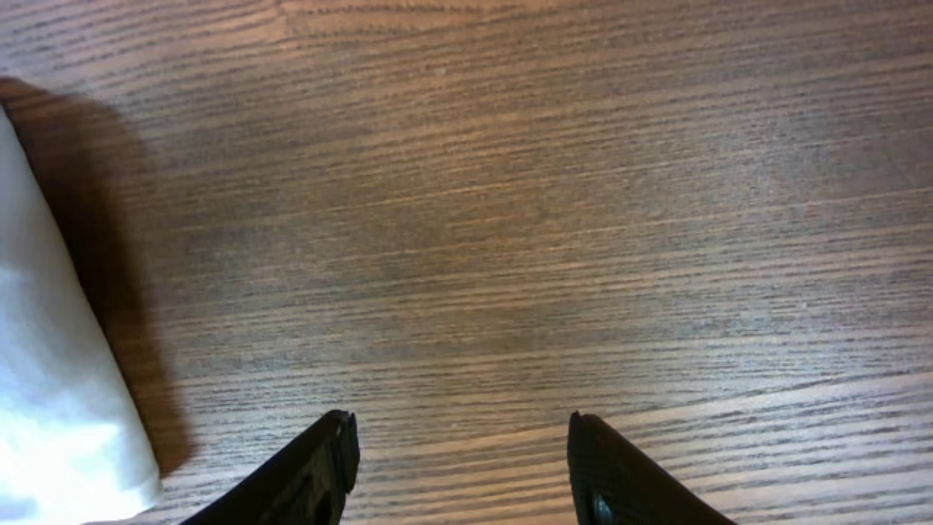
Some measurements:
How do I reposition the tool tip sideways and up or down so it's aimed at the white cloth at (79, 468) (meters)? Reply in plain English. Shift 0.116 metres to the left and 0.045 metres down.
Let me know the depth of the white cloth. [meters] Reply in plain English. Roughly 0.142 metres.
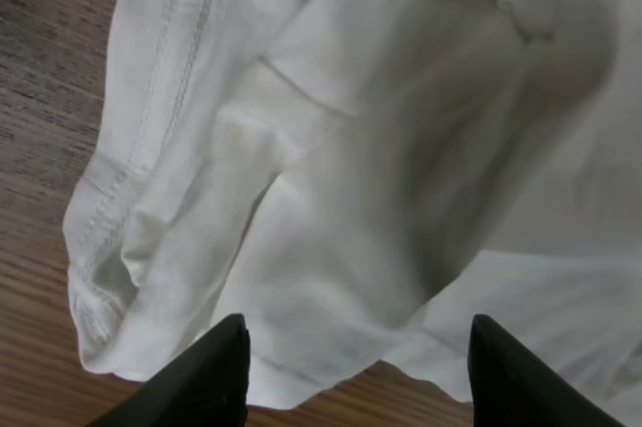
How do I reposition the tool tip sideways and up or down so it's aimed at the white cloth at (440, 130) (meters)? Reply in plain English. Shift 0.023 metres to the right and 0.027 metres up.
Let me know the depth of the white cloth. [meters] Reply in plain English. Roughly 0.131 metres.
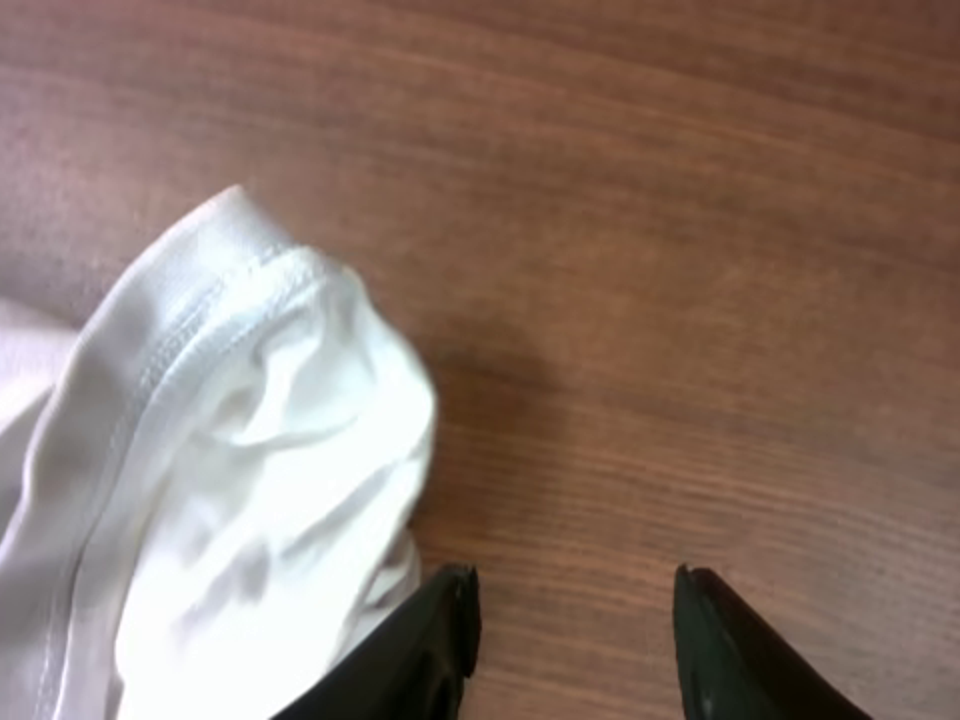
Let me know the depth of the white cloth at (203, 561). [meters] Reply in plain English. Roughly 0.135 metres.
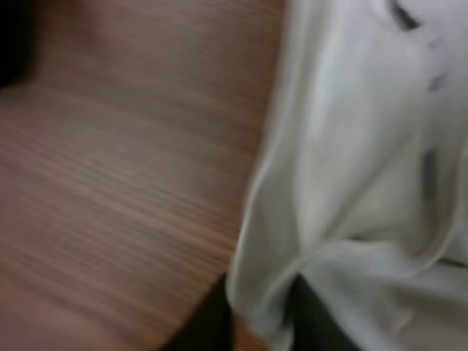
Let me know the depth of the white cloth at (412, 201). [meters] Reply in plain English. Roughly 0.160 metres.
